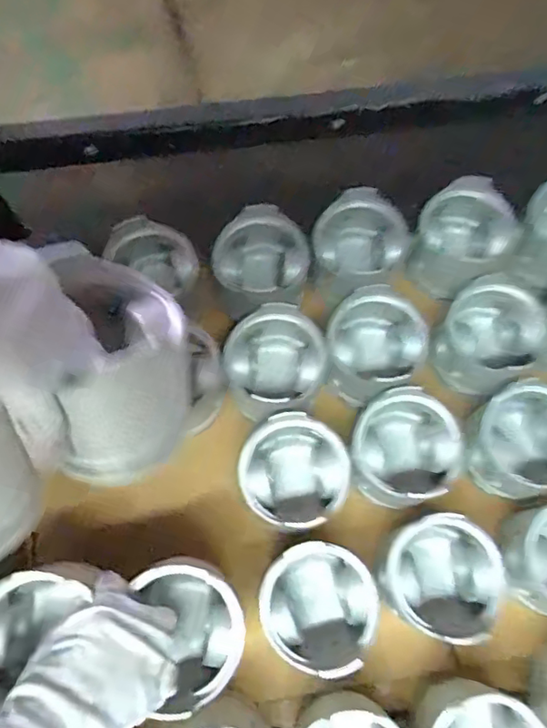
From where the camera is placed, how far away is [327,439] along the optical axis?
0.57 meters

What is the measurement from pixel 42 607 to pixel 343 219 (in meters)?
0.50

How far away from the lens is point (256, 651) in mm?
587

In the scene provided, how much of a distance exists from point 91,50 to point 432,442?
1816mm

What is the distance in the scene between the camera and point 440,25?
1534 mm

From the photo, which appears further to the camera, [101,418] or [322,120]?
[322,120]

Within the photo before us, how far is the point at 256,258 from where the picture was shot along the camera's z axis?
0.71m

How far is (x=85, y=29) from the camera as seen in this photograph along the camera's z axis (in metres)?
1.82

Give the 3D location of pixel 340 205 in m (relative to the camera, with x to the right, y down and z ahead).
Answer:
(0.075, -0.179, 0.660)

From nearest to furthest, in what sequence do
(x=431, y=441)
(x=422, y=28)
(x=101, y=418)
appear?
1. (x=101, y=418)
2. (x=431, y=441)
3. (x=422, y=28)

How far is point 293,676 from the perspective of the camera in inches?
22.83

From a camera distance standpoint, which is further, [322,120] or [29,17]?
[29,17]

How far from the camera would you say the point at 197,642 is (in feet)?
1.68

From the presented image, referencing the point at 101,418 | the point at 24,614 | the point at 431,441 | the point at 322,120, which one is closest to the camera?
the point at 101,418

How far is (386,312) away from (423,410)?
128 mm

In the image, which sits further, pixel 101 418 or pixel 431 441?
pixel 431 441

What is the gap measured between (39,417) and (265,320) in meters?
0.35

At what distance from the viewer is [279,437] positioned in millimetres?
609

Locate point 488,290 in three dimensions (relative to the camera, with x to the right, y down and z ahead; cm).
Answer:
(23.5, -8.0, 64.1)

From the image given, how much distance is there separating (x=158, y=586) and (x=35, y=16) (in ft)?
6.30

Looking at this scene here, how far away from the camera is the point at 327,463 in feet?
1.88

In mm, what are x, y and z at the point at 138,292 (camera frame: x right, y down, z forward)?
(-86, -45, 372)

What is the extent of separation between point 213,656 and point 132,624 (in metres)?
0.09
